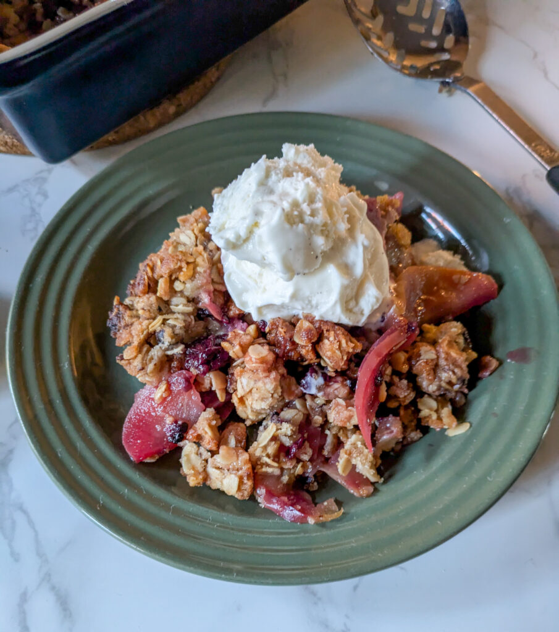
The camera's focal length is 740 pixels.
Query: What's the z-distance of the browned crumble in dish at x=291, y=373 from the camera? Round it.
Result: Roughly 0.29 m from the viewpoint.
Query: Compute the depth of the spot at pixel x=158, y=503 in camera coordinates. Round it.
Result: Estimated at 0.28 m.
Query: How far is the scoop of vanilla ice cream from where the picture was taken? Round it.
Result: Somewhere near 0.25 m.
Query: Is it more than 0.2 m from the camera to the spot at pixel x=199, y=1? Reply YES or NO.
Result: YES.
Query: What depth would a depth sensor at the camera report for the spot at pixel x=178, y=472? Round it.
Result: About 0.29 m.
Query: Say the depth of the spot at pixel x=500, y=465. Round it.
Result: Approximately 0.27 m.
